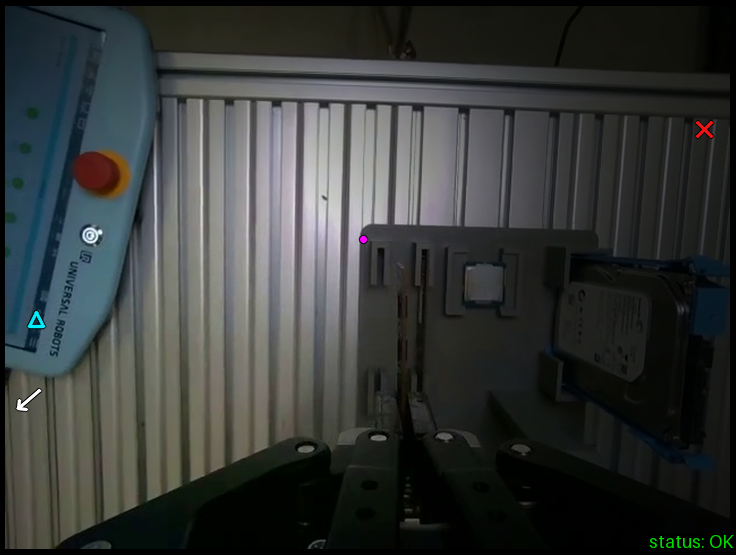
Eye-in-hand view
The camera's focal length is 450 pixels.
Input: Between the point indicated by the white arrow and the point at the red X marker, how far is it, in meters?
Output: 0.65 m or so.
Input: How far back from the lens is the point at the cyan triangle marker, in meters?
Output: About 0.36 m from the camera.
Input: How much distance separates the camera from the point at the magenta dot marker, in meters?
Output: Depth: 0.38 m.
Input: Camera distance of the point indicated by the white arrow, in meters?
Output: Depth: 0.40 m.
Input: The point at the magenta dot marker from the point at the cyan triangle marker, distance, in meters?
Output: approx 0.27 m
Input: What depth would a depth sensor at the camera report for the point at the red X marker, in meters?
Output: Its depth is about 0.38 m.
